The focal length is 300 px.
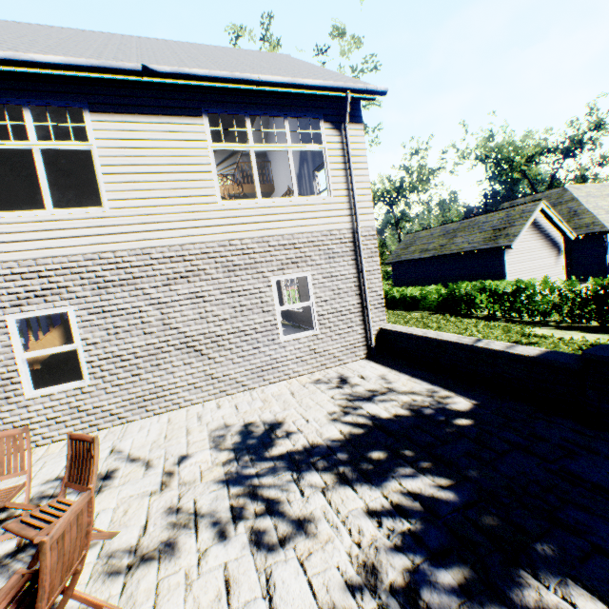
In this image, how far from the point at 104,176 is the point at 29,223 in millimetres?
1562

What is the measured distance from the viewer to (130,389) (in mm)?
6324

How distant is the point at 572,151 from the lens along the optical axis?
40781 millimetres

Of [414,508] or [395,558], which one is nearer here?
[395,558]

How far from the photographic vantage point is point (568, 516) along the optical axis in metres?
2.77

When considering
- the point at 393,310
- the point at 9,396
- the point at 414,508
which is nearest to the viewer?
the point at 414,508

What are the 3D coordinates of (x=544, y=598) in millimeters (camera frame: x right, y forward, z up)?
(1711, 2168, -2090)

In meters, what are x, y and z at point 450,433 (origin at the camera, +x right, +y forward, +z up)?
(2.07, 4.31, -1.82)

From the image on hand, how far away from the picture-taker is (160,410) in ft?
21.5

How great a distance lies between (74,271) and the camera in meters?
5.89

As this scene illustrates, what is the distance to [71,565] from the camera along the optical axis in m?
2.22

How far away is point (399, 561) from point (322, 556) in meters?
0.67

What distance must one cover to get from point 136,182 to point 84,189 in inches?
276

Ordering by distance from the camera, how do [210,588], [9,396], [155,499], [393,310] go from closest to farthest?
[210,588]
[155,499]
[9,396]
[393,310]

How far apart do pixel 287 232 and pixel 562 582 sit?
22.3 feet

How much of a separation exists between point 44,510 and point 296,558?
2.62 m

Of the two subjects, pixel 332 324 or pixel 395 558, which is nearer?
pixel 395 558

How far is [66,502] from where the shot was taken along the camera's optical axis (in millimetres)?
3207

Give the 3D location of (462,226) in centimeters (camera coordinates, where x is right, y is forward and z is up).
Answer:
(1118, 2148, 547)

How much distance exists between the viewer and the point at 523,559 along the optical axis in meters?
2.45

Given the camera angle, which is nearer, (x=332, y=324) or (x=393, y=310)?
(x=332, y=324)

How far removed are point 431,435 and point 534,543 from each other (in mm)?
1776

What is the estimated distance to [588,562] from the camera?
236 centimetres
